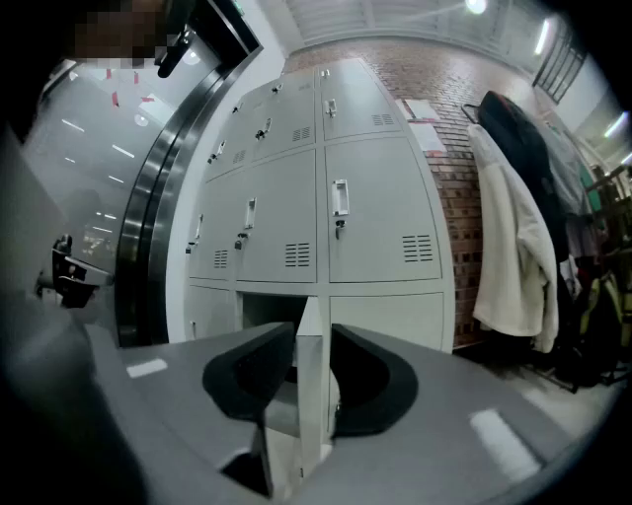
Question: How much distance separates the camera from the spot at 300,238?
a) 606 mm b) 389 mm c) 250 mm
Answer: b

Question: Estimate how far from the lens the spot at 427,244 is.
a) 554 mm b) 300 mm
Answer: b

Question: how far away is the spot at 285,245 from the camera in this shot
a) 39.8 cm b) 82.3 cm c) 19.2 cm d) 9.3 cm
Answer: a

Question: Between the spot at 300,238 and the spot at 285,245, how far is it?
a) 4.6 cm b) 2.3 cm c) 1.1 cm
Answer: a

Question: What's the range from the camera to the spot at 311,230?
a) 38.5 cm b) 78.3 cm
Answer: a

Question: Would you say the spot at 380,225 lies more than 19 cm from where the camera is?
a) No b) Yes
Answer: b

